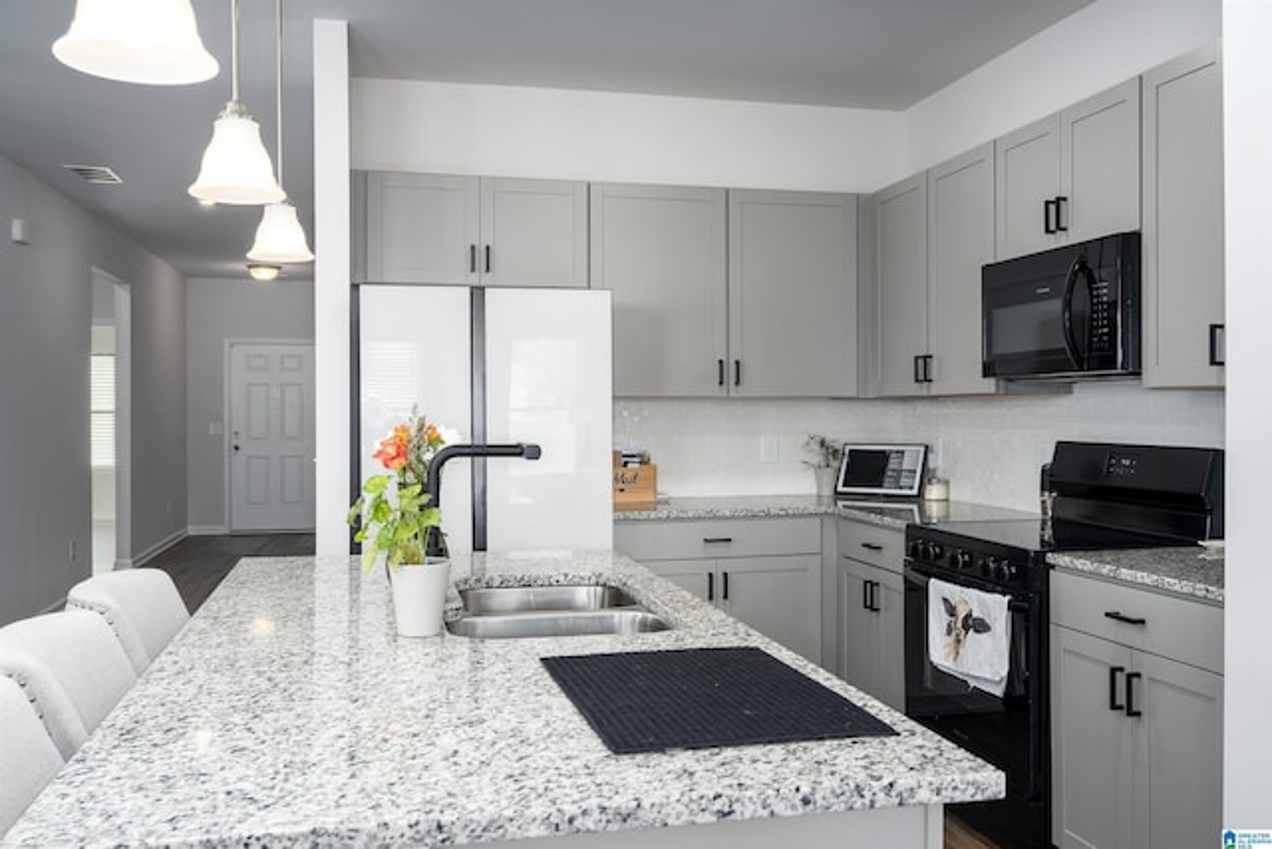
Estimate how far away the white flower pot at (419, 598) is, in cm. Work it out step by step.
Edge pixels: (427, 558), (427, 637)
Actual span ~ 13.0 cm
Span in the image = 637 - 558 = 79 px
Focal length ~ 1060 px
Depth = focal length * actual span / span in the image = 1060 * 13.0 / 79 = 174.4 cm
